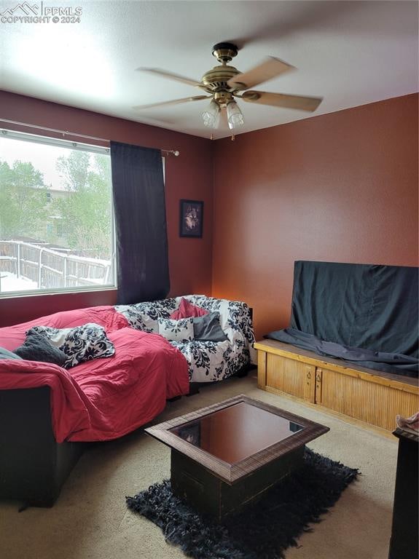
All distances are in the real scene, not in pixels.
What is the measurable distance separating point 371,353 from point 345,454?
0.94 meters

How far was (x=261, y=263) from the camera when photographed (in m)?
4.53

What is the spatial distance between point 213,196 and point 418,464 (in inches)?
160

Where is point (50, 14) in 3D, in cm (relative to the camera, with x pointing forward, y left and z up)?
(218, 85, 142)

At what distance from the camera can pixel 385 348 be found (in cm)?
330

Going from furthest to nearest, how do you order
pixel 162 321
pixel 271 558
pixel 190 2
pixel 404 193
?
pixel 162 321
pixel 404 193
pixel 190 2
pixel 271 558

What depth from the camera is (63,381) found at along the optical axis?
2.04 m

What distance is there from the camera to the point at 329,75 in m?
2.91

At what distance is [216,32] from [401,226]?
2125 millimetres

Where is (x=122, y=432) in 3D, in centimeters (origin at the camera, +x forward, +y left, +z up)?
(256, 55, -97)

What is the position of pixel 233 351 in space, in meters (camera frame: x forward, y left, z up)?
(3.82, -0.23, -0.68)

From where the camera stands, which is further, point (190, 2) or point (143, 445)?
point (143, 445)

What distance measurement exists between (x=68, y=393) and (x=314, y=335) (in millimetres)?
2377

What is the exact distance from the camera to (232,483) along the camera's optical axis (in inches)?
67.9

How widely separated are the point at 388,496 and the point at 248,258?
289 centimetres

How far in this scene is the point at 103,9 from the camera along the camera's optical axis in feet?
6.87

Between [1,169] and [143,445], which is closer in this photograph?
[143,445]

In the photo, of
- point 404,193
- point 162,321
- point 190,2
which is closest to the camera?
point 190,2

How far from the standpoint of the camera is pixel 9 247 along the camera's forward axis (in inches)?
139

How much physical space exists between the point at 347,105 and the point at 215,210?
1963 millimetres

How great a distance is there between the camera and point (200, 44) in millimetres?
2459

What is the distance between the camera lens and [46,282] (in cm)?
379

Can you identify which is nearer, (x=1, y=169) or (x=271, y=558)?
(x=271, y=558)
